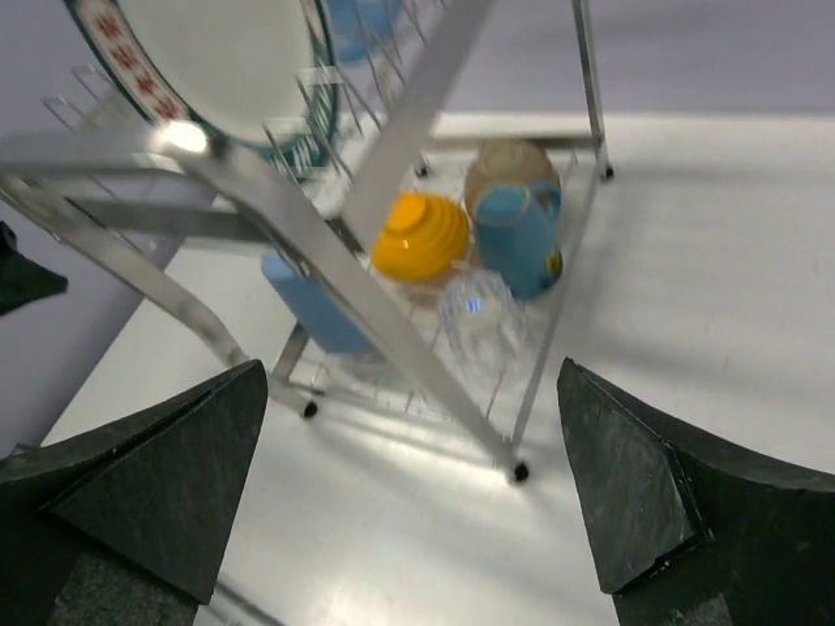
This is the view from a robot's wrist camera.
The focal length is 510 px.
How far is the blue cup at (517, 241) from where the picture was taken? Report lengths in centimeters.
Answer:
46.0 centimetres
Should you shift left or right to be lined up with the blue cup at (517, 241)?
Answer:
right
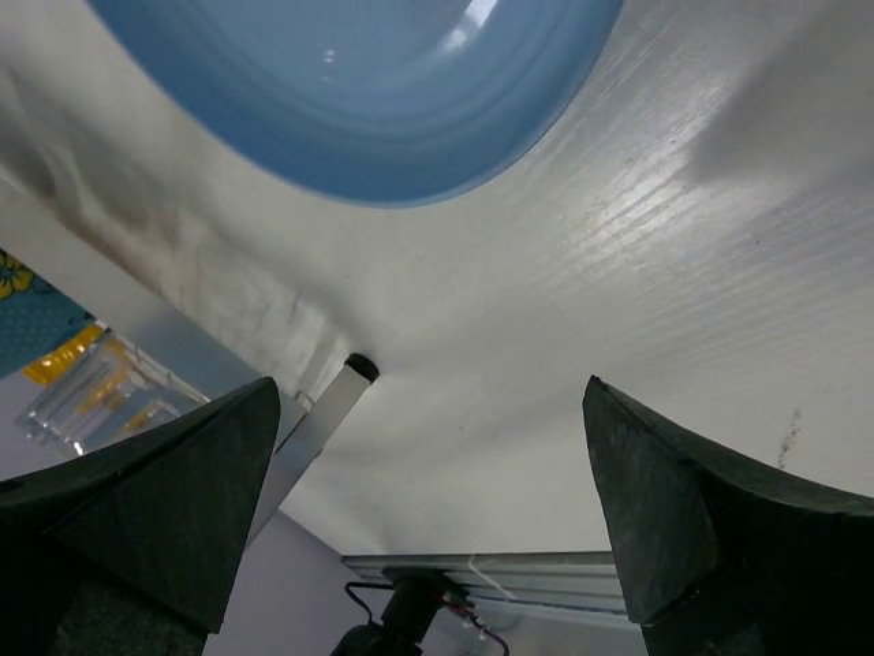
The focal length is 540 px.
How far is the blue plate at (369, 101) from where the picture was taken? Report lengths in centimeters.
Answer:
19.1 centimetres
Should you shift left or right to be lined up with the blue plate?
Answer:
left
